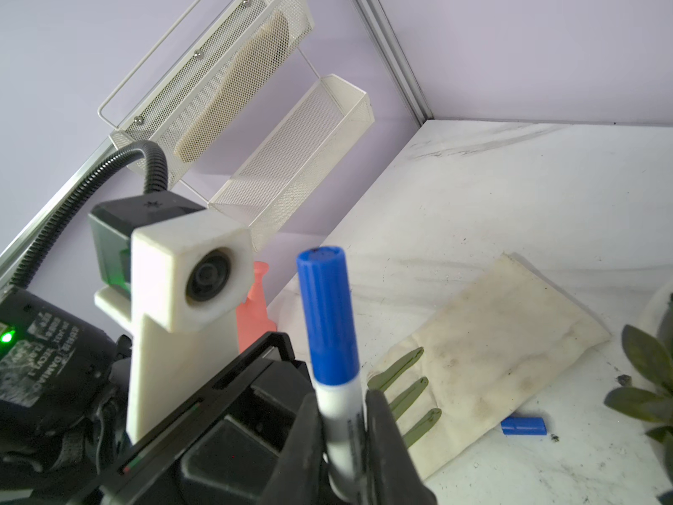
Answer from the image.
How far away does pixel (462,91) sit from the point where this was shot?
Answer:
about 54.7 centimetres
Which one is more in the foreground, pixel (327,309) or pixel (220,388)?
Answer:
pixel (327,309)
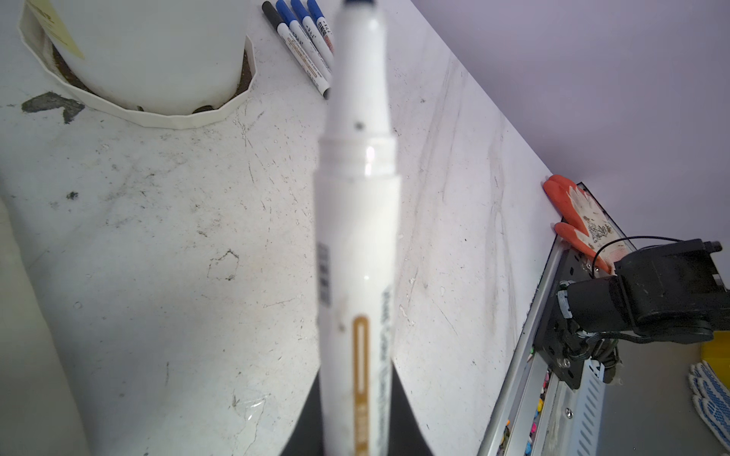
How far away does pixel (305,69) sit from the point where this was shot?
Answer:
about 31.1 centimetres
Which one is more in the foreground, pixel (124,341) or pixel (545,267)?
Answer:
pixel (124,341)
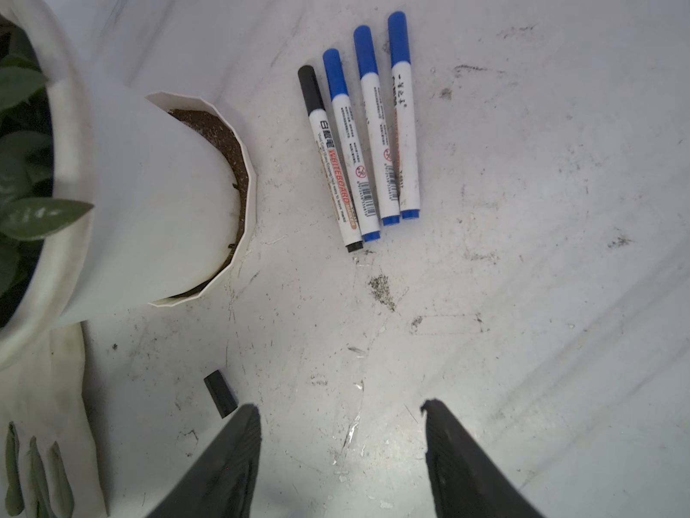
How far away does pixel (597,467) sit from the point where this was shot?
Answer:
about 19.5 centimetres
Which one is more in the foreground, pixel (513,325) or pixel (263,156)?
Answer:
pixel (513,325)
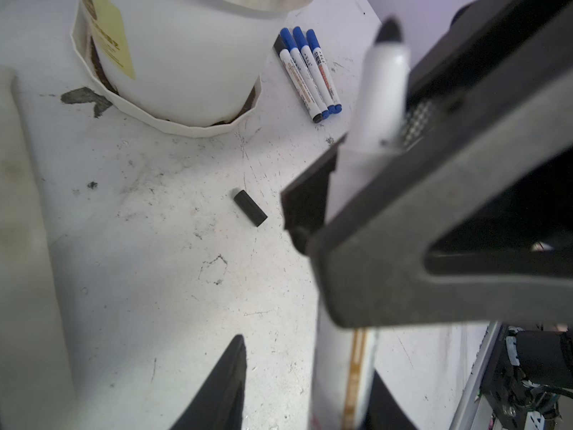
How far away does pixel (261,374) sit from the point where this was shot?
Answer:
about 19.6 centimetres
